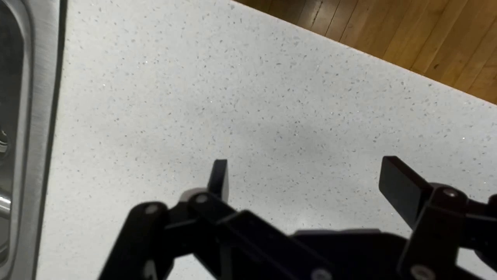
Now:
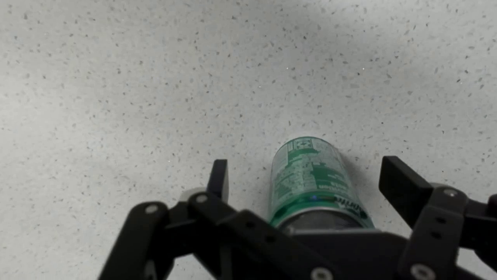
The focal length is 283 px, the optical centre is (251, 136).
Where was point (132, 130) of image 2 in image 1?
hidden
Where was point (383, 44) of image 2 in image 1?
[362, 183]
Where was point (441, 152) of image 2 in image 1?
hidden
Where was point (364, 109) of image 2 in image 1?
[350, 218]
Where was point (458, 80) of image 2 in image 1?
hidden
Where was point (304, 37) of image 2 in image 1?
[313, 178]
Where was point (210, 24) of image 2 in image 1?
[254, 168]
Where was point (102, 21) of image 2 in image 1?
[185, 163]
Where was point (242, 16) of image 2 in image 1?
[274, 165]
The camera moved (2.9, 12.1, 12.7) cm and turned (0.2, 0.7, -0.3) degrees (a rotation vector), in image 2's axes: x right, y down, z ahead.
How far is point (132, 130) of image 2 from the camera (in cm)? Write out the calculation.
Same point in image 1: hidden, so can't triangulate
Estimated depth ~ 24.2 cm
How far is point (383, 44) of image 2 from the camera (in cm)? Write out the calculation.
Same point in image 1: (362, 183)
Lens distortion: small
Corrected for the turn = (362, 183) rotated by (-0.2, -0.7, 0.3) degrees = (358, 184)
Parallax in y = 184 - 44 = 140 px
Pixels from centre = 184 - 136 = 48 px
Depth = (focal length * move down - pixels from centre * move ahead) / parallax = (283 * 12.1 - 48 * 12.7) / 140 = (3424.3 - 609.6) / 140 = 2814.7 / 140 = 20.1 cm
